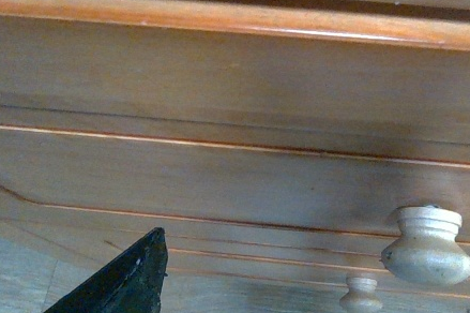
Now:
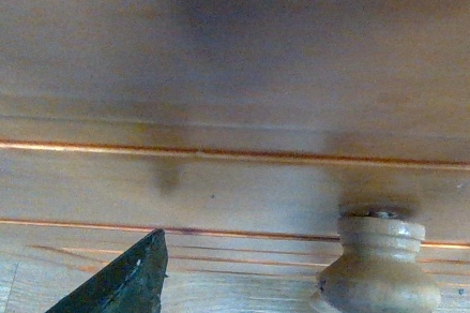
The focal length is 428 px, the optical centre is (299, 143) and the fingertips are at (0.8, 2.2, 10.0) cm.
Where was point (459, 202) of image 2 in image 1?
out of view
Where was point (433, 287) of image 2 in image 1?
[469, 258]
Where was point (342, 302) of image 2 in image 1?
[405, 265]
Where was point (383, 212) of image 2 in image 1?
[431, 205]
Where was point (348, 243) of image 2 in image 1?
[407, 226]
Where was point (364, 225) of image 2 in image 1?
[419, 212]
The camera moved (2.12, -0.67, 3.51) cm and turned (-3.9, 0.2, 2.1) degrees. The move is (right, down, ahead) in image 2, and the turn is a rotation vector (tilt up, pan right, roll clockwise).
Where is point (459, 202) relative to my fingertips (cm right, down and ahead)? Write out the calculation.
Match in image 1: out of view, so can't triangulate
Estimated depth: about 8.2 cm
Right of the camera = (x - centre x) * depth / focal length = (459 - 299) * 8.2 / 428 = 3.1 cm
Down from the camera = (y - centre y) * depth / focal length = (202 - 143) * 8.2 / 428 = 1.1 cm
Offset = (right, down, depth) - fingertips = (3.1, 1.1, 8.2) - (0.8, 2.2, 10.0) = (2.3, -1.1, -1.8) cm
Between the fingers? no
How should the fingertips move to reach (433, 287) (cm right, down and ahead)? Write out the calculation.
Match in image 1: (469, 258)
Lens distortion: small
With the camera's turn undone = (469, 258) rotated by (3.9, -0.2, -2.1) degrees = (468, 221)
Parallax in y = 221 - 287 = -66 px
Pixels from centre = 221 - 143 = 78 px
Depth = (focal length * move down - pixels from centre * move ahead) / parallax = (428 * (-0.67) - 78 * 3.51) / (-66) = (-286.76 - 273.78) / (-66) = -560.54 / (-66) = 8.5 cm
Right of the camera = (x - centre x) * depth / focal length = (433 - 299) * 8.5 / 428 = 2.7 cm
Down from the camera = (y - centre y) * depth / focal length = (287 - 143) * 8.5 / 428 = 2.9 cm
Offset = (right, down, depth) - fingertips = (2.7, 2.9, 8.5) - (0.8, 2.2, 10.0) = (1.9, 0.7, -1.5) cm
Between the fingers? yes
